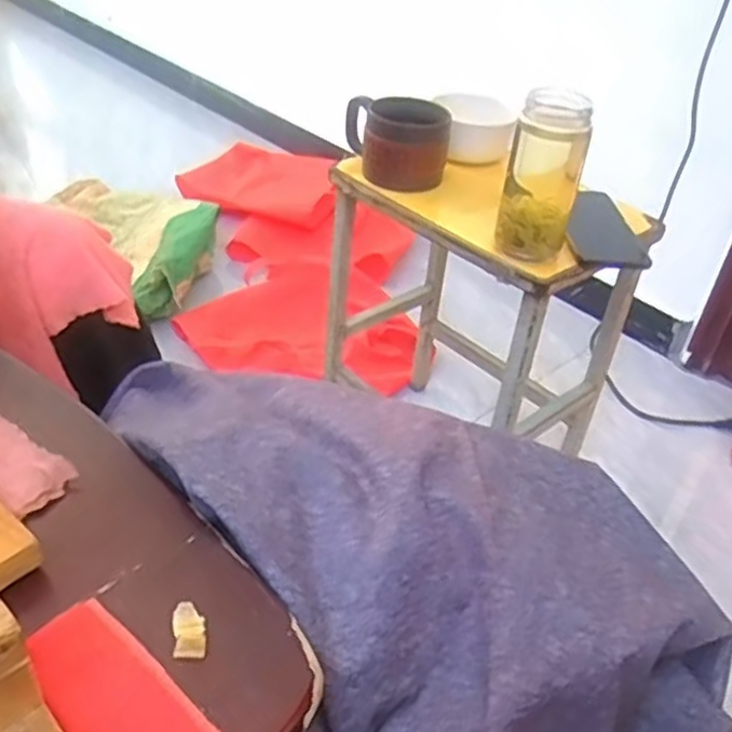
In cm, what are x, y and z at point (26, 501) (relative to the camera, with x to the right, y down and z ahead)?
(-20.3, 8.1, 46.3)

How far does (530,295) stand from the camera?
29.88 inches

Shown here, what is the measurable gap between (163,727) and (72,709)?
1.74 inches

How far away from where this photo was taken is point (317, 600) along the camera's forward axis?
1.529ft

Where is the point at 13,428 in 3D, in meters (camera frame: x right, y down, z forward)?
(-0.234, 0.041, 0.513)

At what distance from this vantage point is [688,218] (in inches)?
49.36

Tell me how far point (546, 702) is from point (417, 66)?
169.3 centimetres

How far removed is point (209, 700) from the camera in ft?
1.252

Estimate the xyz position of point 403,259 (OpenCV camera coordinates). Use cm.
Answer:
(7.2, -20.5, 149.1)

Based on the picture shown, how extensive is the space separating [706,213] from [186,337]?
86.2cm

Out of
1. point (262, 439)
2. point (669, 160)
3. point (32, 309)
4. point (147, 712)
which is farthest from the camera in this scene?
point (669, 160)

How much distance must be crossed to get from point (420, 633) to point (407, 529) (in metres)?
0.065

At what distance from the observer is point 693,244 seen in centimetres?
127.7

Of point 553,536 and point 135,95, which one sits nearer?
point 553,536

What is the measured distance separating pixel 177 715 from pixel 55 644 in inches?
2.97

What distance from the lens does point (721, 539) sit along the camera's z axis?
1.079m

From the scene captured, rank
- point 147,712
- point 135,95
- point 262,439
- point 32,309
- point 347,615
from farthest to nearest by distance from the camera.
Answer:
point 135,95
point 32,309
point 262,439
point 347,615
point 147,712

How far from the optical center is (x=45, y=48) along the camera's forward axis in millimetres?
2522

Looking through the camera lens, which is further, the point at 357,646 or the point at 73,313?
the point at 73,313

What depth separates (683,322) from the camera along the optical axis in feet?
4.506

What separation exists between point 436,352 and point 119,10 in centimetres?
170.8

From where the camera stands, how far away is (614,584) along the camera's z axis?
52.6cm

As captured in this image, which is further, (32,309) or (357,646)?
(32,309)
